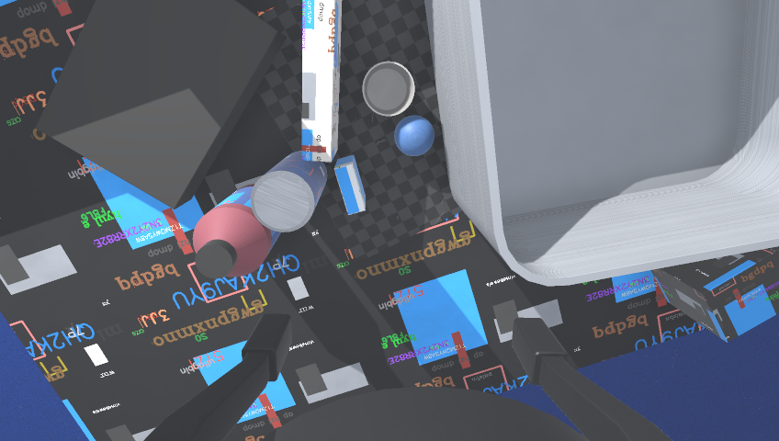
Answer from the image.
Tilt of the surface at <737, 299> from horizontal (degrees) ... 0
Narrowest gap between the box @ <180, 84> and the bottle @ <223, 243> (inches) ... 1.4
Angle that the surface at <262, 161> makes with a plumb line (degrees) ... 90
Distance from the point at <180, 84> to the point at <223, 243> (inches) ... 6.6
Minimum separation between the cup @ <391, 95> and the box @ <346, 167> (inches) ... 2.1
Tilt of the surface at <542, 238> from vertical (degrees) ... 0
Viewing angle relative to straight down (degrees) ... 17
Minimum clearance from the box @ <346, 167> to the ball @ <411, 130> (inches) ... 1.9
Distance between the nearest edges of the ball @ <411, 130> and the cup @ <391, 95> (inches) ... 0.4
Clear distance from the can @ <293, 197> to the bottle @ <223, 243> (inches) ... 0.4
